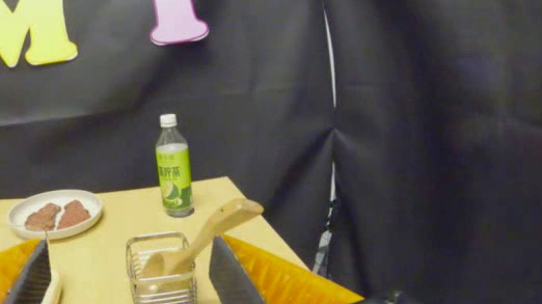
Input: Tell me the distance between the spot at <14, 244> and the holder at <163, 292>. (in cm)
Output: Around 34.7 centimetres, point to point.
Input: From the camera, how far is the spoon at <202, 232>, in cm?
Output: Depth: 31.5 centimetres.
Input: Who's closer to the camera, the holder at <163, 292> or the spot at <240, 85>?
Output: The holder at <163, 292> is nearer.
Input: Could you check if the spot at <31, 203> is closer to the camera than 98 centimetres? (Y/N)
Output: Y
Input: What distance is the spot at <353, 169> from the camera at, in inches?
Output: About 39.6 inches from the camera.
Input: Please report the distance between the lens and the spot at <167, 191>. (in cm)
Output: About 59.3 centimetres.
